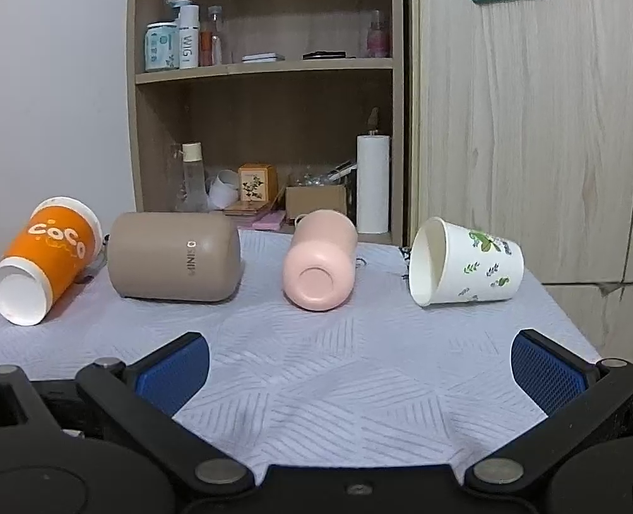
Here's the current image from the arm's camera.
Which of these is closer to the viewer: the spot at (311,96) or the spot at (476,175)? Reply in plain English. -> Comparing the spot at (311,96) and the spot at (476,175), the smaller distance from the camera belongs to the spot at (476,175).
What distance separates the spot at (296,320) from the camera? Reply in plain English. -> In camera coordinates, the spot at (296,320) has a depth of 357 millimeters.
Could you work out the distance between the spot at (476,175) and the spot at (528,25)? Reply in plain English. -> As the crow flies, the spot at (476,175) to the spot at (528,25) is 248 millimeters.
What's the front-to-back distance from the spot at (11,414) to the spot at (183,276), relative to the camera? Reply in plain English. -> The camera's distance to the spot at (183,276) is greater than its distance to the spot at (11,414) by 288 millimeters.
Depth to the spot at (469,14), please. Reply in plain English. -> The spot at (469,14) lies at roughly 596 millimeters from the camera.
